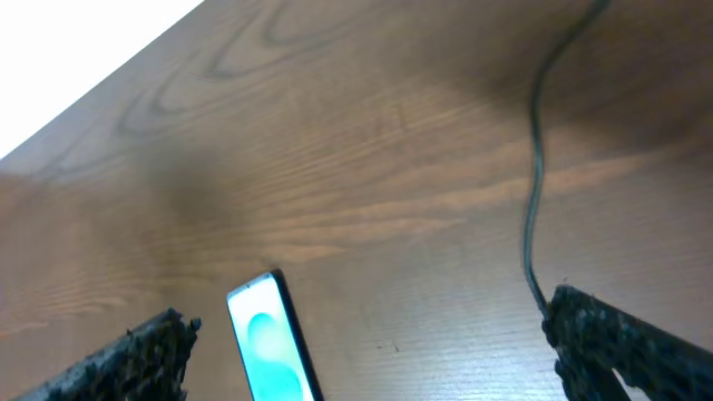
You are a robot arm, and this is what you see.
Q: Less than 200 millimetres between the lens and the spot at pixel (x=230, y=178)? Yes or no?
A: No.
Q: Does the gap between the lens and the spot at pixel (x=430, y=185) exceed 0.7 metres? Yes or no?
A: No.
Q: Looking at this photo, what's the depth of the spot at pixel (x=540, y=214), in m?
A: 0.248 metres.
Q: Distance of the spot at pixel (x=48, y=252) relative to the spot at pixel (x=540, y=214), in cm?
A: 73.0 centimetres.
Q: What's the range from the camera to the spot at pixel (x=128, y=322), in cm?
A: 46.8 centimetres.
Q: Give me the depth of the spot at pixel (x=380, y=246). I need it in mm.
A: 304 millimetres.
